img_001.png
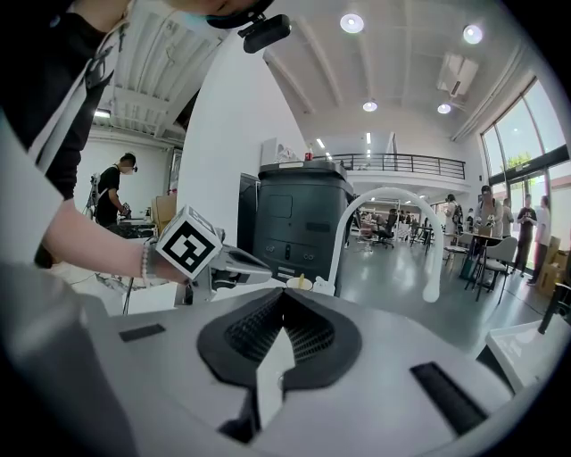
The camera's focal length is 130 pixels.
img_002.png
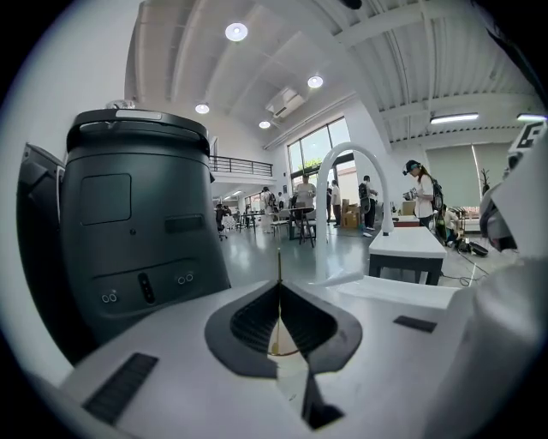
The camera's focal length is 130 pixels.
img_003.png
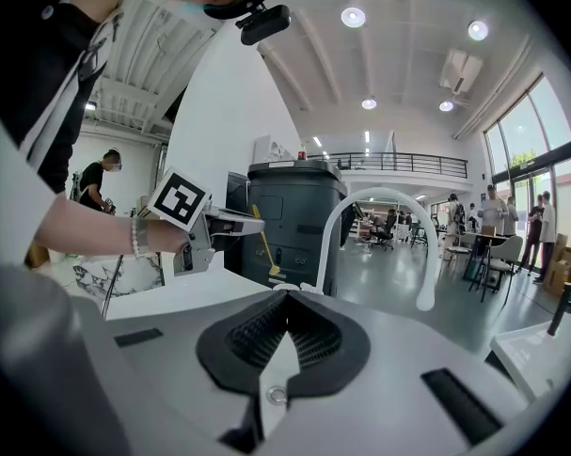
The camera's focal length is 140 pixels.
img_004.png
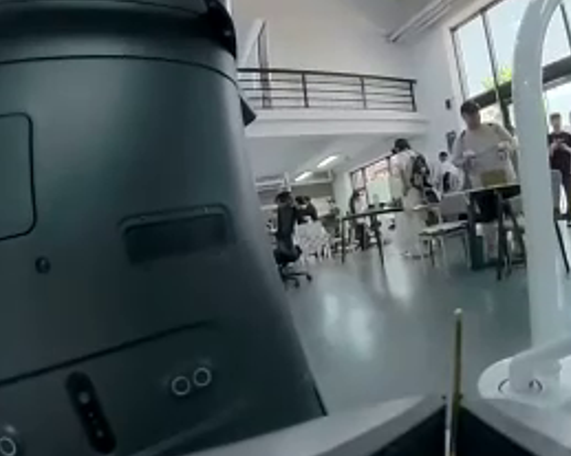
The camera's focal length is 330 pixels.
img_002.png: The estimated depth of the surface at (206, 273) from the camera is 37 cm.
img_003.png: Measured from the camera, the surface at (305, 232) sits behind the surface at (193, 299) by 30 cm.
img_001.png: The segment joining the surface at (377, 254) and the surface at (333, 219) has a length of 279 cm.
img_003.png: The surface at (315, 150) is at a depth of 550 cm.
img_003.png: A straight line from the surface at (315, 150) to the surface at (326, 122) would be 125 cm long.
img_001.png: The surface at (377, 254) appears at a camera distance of 265 cm.
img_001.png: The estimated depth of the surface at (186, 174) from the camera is 50 cm.
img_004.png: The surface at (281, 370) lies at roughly 43 cm from the camera.
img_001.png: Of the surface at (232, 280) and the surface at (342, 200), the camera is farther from the surface at (342, 200).
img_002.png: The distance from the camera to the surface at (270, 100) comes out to 390 cm.
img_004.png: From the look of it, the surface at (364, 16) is 552 cm from the camera.
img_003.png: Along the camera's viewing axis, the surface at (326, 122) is 453 cm out.
